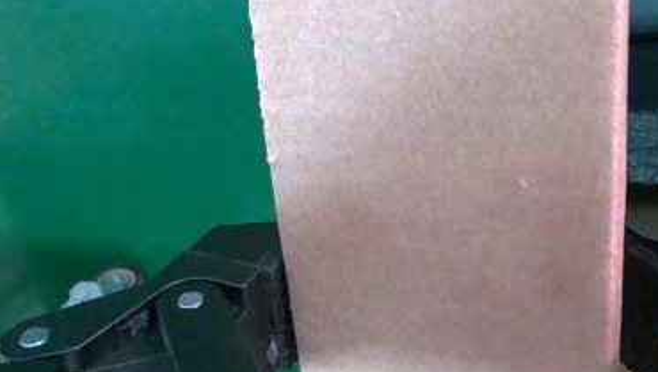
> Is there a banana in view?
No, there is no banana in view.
> How far is the point at 24,25 from me, looking through this camera (metres)? Return JSON.
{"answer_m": 1.15}
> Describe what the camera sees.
A flat, light brown object that looks like cardboard fills much of the view, close to the camera. Black gripper parts show at the lower left and the right edge. Behind them is a green surface, with a small white item and a round reddish-rimmed item near the lower left.
> The small cardboard box at 436,95 or the point at 166,205: which one is farther away from the camera? Return JSON.
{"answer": "point at 166,205"}
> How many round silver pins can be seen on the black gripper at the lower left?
Two.
